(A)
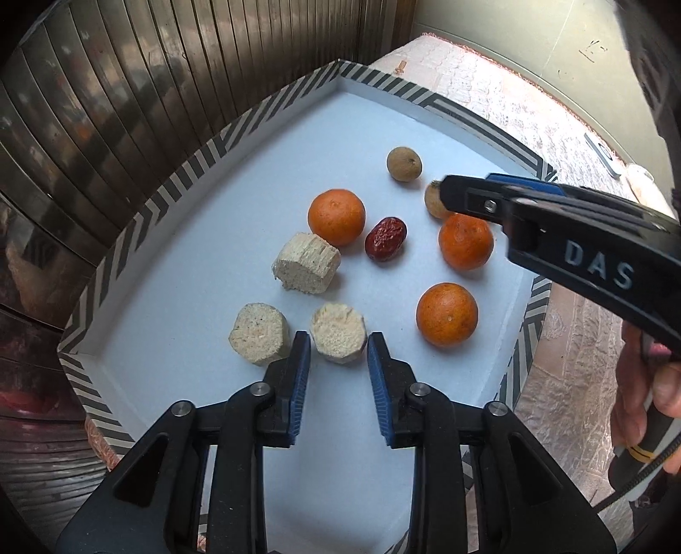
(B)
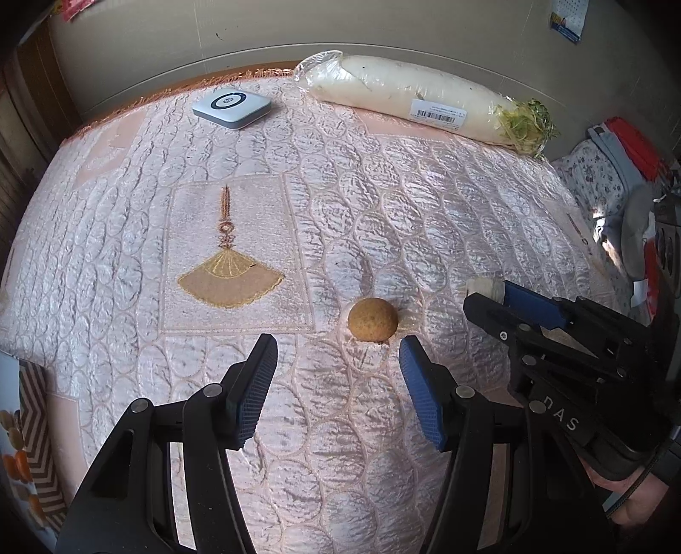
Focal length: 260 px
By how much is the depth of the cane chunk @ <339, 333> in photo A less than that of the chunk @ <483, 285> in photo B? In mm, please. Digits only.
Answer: 37
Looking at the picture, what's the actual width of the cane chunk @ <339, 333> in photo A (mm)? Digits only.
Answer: 24
